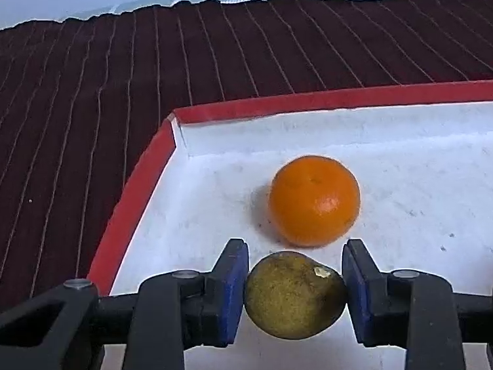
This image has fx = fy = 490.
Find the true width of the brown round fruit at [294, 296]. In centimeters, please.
2.6 centimetres
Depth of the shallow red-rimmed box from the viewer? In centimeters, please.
26.2 centimetres
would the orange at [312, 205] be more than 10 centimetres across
no
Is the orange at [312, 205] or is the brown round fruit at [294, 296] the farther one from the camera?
the orange
